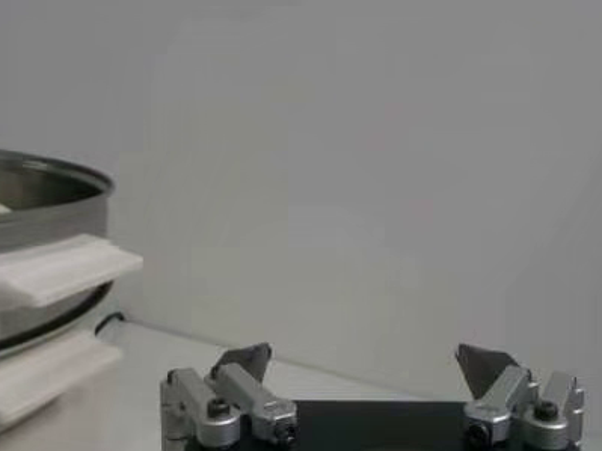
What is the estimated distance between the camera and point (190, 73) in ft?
1.86

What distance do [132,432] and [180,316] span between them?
0.645 ft

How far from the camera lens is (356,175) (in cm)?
52.3

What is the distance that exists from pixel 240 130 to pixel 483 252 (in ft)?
0.96

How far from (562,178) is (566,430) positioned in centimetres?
37.7

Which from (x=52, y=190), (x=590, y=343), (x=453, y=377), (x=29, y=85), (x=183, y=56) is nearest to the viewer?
(x=52, y=190)

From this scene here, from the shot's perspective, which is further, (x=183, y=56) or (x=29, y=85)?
(x=29, y=85)

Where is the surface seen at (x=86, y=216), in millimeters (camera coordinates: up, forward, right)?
(5, 315, -131)

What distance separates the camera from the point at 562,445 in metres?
0.14

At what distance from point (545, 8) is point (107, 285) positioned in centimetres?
44.1

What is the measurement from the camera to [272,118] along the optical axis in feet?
1.78

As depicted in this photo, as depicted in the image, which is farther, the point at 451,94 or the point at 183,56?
the point at 183,56

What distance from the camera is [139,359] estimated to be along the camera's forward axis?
565mm

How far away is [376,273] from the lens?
1.754ft

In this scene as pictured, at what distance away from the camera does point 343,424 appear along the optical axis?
0.500 feet

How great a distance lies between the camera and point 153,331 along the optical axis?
633 millimetres

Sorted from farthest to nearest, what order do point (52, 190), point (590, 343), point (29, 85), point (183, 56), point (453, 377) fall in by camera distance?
point (29, 85), point (183, 56), point (453, 377), point (590, 343), point (52, 190)

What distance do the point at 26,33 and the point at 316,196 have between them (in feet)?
1.35

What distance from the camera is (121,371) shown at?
1.766 feet

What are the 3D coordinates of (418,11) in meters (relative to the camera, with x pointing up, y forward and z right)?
(0.208, 0.476, 0.115)

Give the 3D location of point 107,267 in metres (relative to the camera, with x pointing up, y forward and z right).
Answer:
(-0.024, 0.287, -0.108)

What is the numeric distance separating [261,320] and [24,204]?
274mm

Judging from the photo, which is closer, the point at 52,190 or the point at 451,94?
the point at 52,190
